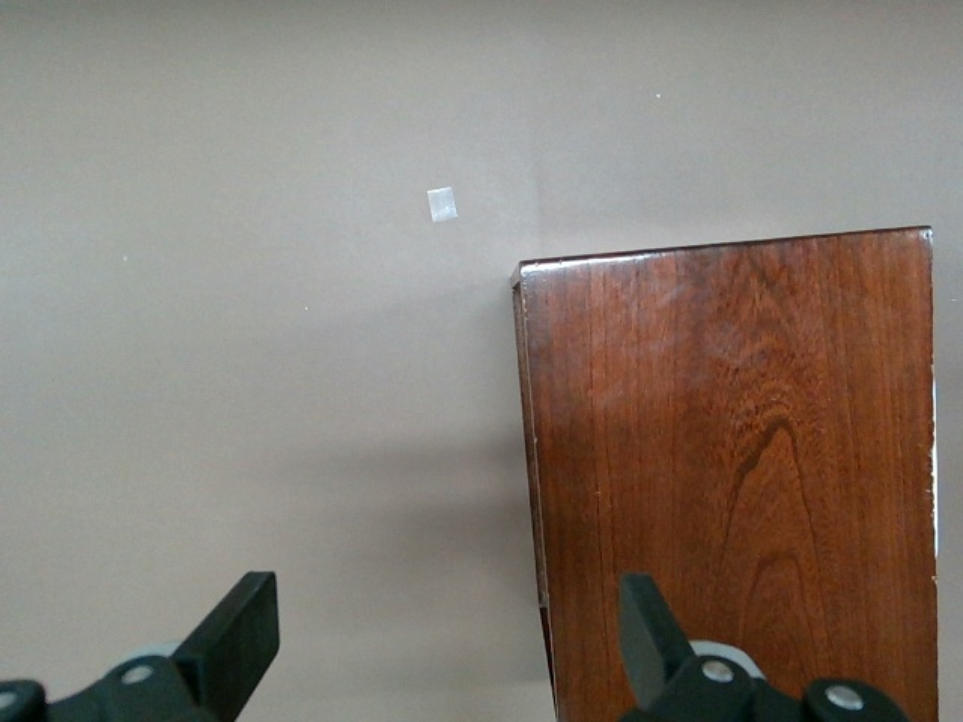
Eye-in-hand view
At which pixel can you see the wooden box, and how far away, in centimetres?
[736, 482], 37.6cm

